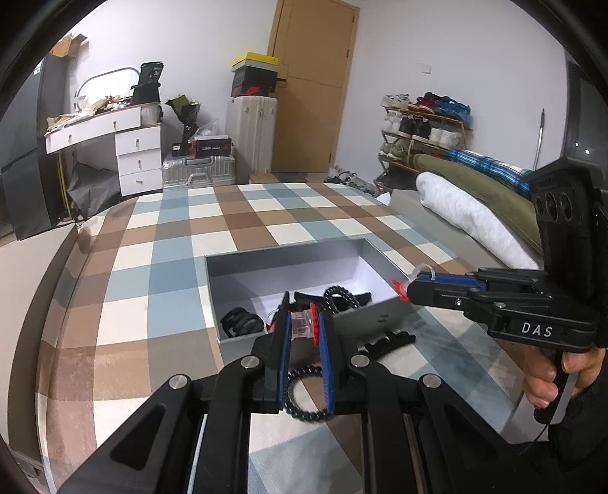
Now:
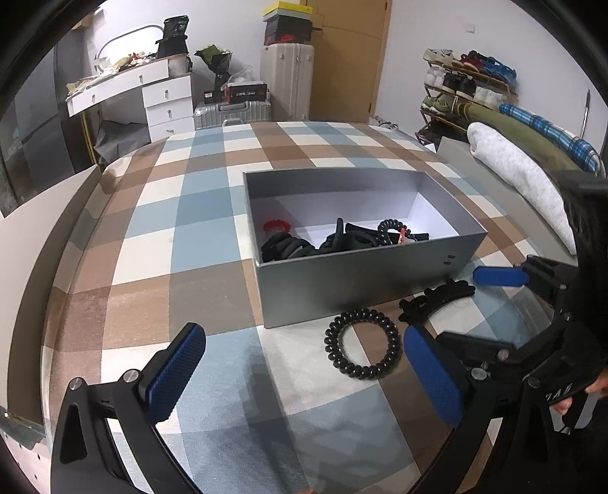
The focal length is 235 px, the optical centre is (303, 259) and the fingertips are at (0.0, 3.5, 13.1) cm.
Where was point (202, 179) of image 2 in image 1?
[170, 248]
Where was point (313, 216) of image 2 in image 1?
[266, 287]
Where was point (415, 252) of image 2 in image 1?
[350, 318]
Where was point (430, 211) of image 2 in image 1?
[371, 273]
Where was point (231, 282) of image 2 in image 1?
[199, 347]
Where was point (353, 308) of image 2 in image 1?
[301, 366]
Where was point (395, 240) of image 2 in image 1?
[338, 304]
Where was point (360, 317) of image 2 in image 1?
[306, 373]
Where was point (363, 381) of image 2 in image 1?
[312, 424]
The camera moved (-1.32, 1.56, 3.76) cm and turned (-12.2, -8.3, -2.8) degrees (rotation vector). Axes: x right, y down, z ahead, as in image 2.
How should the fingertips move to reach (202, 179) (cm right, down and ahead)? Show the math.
In image 1: (170, 248)
Lens distortion: too large to triangulate
Depth by eye ≈ 27.9 cm
Right of the camera ≈ -13.5 cm
Down from the camera ≈ -10.6 cm
Offset = (right, down, depth) - fingertips = (-13.5, -10.6, 27.9) - (0.0, 3.5, 13.1) = (-13.5, -14.1, 14.8) cm
Between the fingers? no
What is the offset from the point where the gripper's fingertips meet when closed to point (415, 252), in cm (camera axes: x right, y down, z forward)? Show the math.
In image 1: (350, 318)
Lens distortion: too large to triangulate
Depth by eye ≈ 13.2 cm
Right of the camera ≈ 6.8 cm
Down from the camera ≈ -0.4 cm
Offset = (right, down, depth) - fingertips = (6.8, -0.4, 13.2) - (0.0, 3.5, 13.1) = (6.8, -3.9, 0.1) cm
Between the fingers? no
